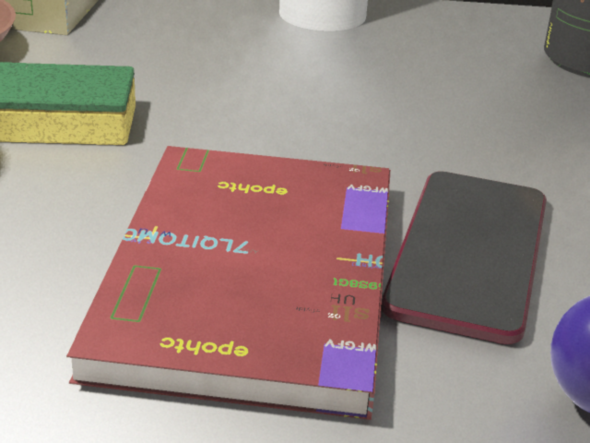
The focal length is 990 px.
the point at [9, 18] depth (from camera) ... 29.3 inches.
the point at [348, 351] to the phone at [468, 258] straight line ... 4.5 inches.
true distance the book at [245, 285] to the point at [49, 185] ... 6.6 inches.
